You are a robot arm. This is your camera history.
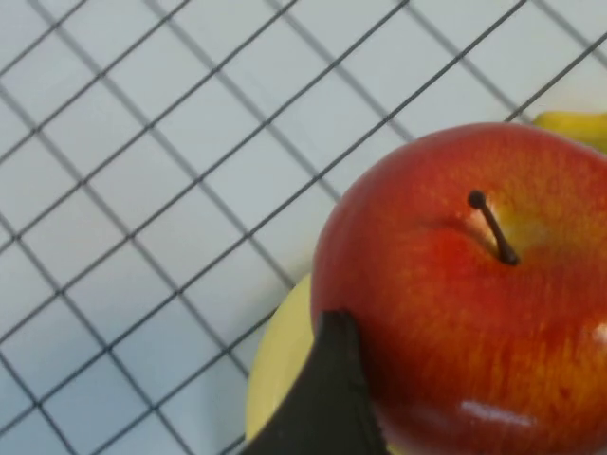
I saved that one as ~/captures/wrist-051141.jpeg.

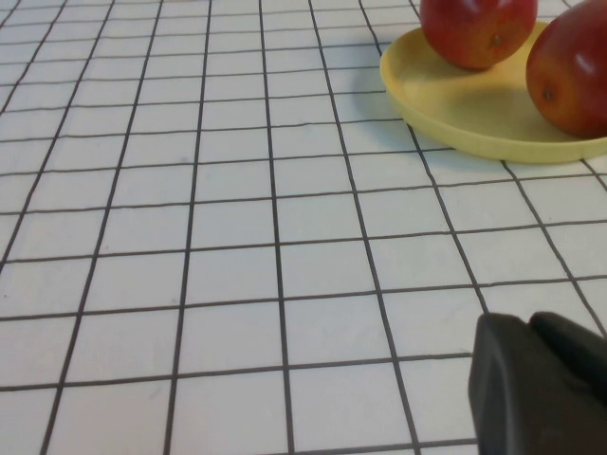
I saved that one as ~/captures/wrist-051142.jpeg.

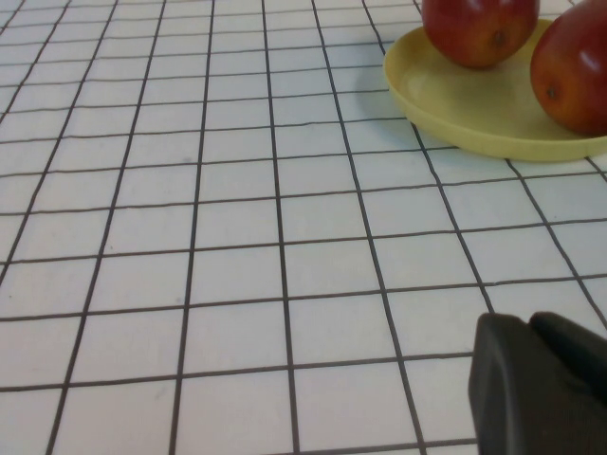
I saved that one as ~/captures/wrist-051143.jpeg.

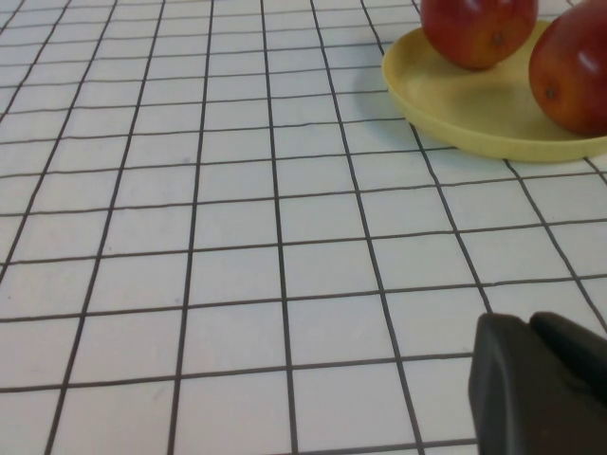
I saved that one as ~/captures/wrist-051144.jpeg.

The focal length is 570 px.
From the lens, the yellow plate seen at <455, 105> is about 415 mm away.
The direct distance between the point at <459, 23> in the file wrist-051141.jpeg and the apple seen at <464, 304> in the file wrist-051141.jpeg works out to 242 mm.
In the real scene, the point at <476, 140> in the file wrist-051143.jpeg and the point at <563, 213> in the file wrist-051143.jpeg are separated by 68 mm, point to point.
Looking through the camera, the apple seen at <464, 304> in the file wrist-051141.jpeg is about 92 mm away.
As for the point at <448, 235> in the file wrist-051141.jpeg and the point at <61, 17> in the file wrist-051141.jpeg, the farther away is the point at <61, 17> in the file wrist-051141.jpeg.
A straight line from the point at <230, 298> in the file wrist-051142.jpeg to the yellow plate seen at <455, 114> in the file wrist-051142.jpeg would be 221 mm long.
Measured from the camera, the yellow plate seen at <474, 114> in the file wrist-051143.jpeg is 405 mm away.
